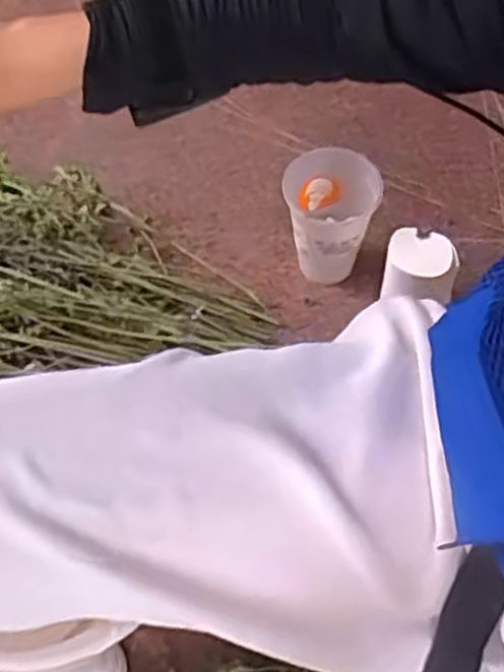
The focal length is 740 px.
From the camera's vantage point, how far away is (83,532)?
1.149 ft

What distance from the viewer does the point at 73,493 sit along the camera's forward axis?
349 millimetres

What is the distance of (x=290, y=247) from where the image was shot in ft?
3.234

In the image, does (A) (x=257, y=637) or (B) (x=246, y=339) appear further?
(B) (x=246, y=339)

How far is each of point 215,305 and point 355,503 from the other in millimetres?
540

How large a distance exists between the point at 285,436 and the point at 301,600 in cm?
10.3

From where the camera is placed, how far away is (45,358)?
83.5 cm

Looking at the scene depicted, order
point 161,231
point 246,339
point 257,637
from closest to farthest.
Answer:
point 257,637
point 246,339
point 161,231

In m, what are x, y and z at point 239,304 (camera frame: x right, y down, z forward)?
(-0.014, -0.042, 0.927)

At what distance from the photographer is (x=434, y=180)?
1.042 m

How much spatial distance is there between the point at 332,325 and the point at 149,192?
1.061ft

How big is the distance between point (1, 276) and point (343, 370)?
0.545 meters

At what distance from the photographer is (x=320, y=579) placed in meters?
0.427

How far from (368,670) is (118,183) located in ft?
2.456

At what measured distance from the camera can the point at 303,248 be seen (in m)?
0.895

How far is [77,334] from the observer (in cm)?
84.2

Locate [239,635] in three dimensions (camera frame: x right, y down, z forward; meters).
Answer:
(-0.005, 0.158, 0.413)

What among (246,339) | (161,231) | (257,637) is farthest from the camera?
(161,231)

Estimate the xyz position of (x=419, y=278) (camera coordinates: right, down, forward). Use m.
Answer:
(0.195, -0.068, 0.840)

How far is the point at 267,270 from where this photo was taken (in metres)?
0.964

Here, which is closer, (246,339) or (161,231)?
(246,339)

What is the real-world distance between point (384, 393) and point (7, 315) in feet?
1.728
